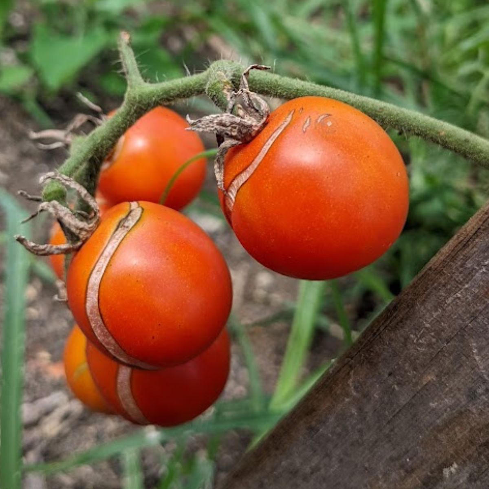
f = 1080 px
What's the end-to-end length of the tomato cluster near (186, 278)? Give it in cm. about 8.2 cm
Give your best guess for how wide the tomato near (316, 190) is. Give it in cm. about 3.6 cm
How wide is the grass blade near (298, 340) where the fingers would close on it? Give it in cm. about 0.7 cm
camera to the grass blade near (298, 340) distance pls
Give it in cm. about 35.5 cm
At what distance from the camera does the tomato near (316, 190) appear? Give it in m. about 0.207 m
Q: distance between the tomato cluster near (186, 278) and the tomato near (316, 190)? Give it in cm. about 3.7 cm
